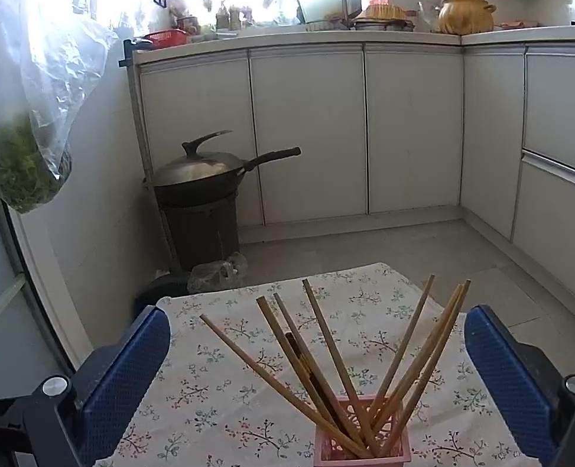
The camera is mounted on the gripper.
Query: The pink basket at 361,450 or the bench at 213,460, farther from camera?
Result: bench
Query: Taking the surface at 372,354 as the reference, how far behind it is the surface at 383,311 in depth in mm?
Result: 82
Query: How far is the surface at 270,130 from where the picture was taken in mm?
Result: 1238
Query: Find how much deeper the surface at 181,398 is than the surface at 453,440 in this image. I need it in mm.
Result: 110
